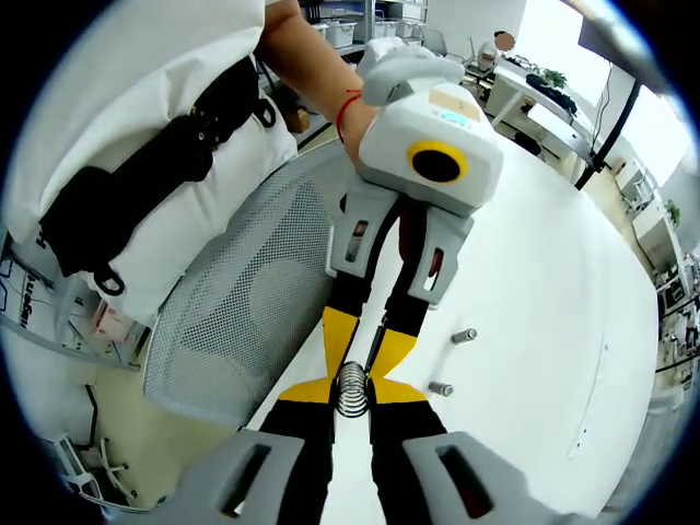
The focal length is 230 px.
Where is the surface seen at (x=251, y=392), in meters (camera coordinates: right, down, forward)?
(-0.148, 0.174, 0.277)

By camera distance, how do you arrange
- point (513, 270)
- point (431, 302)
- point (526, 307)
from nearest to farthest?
1. point (431, 302)
2. point (526, 307)
3. point (513, 270)

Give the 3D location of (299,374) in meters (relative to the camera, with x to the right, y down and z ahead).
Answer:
(-0.074, 0.140, 0.286)

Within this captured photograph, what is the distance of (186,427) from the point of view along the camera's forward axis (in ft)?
0.75

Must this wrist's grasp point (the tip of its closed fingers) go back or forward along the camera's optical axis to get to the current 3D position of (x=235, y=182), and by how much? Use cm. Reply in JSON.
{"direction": "forward", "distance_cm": 4.9}

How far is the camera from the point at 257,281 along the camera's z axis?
27.5cm

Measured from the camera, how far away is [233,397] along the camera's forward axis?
0.818 feet

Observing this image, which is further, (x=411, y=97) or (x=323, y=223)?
(x=323, y=223)

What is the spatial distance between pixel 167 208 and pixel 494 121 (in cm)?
212.9

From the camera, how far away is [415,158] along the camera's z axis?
94mm

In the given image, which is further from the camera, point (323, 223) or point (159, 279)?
point (323, 223)

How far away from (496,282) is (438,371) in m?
0.18

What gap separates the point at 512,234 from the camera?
37.1 centimetres

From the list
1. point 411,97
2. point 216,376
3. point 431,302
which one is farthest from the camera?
point 216,376

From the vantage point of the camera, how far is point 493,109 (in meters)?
1.78

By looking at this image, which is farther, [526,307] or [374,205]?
[526,307]

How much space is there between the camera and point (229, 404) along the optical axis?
24.1cm

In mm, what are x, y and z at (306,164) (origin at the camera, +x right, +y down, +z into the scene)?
(-60, -136, 268)

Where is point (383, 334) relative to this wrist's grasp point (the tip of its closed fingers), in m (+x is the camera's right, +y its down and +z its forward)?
(0.013, -0.025, 0.006)

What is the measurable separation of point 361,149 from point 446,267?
8.5cm

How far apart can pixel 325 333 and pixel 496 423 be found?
0.32 m

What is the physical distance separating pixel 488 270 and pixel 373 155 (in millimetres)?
323

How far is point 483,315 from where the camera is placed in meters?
0.31

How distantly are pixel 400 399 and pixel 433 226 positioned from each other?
101mm

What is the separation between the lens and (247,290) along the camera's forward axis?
266 millimetres

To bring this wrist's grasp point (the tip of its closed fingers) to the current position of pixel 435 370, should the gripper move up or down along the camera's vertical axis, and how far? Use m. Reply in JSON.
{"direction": "down", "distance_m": 0.075}

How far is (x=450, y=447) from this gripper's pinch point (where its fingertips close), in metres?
0.08
